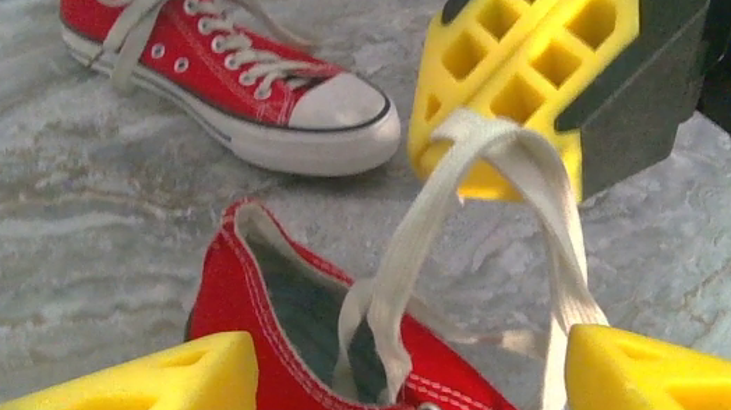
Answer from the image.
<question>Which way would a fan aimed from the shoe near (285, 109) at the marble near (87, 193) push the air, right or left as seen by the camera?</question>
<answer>left</answer>
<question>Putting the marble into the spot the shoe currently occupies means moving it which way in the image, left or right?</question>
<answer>right</answer>
